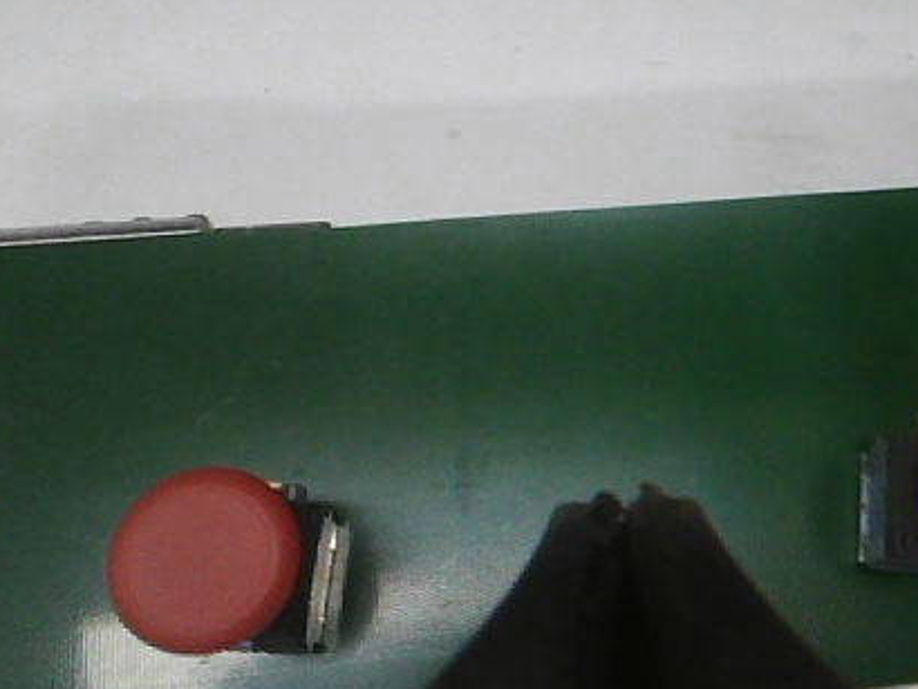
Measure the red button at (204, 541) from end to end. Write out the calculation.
Actual size ≈ 3.9 cm
Endpoints: (204, 468), (204, 652)
Size in the image = 652 - 468 = 184 px
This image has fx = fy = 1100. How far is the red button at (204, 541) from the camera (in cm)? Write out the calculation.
Depth = focal length × actual size / size in the image = 1100 × 3.9 / 184 = 23.3 cm
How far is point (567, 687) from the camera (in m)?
0.075
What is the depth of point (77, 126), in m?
0.395
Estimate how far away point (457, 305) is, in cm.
32.1
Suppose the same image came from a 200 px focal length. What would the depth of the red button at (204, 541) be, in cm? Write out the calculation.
Depth = focal length × actual size / size in the image = 200 × 3.9 / 184 = 4.2 cm
